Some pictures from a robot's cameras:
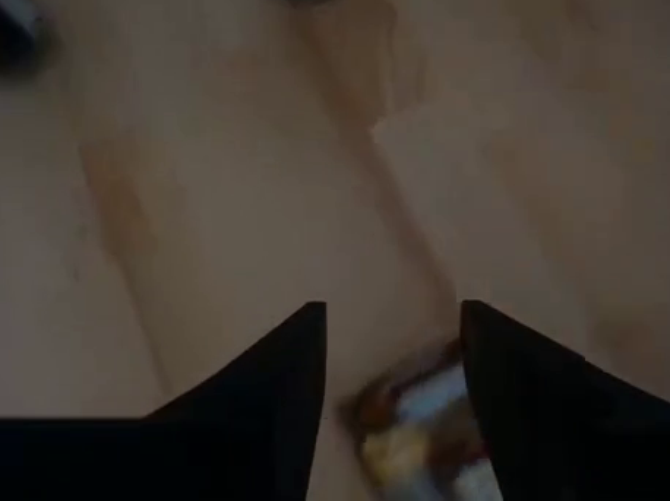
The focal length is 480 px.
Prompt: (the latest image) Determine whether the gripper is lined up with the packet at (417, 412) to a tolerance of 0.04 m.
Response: no

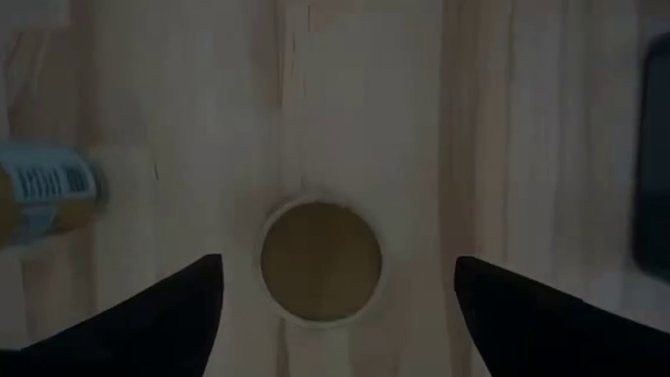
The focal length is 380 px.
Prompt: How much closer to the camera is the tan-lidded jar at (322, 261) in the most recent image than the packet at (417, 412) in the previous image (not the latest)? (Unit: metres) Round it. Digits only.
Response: 0.03

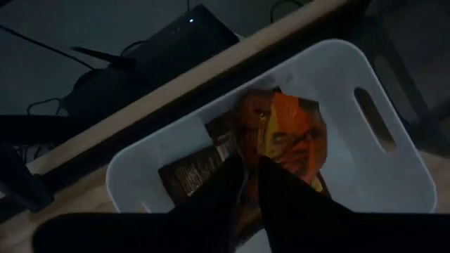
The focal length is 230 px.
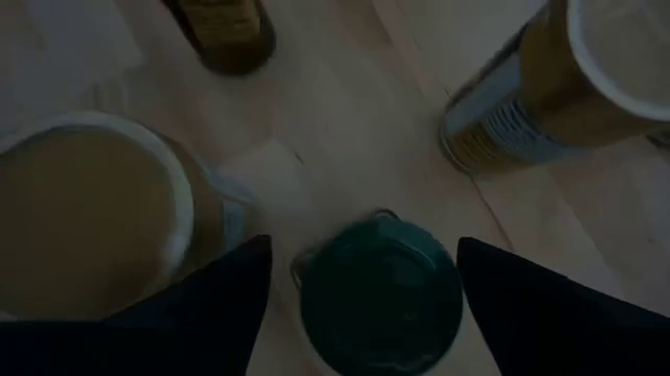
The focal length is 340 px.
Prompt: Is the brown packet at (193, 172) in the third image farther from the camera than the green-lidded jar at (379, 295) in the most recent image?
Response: yes

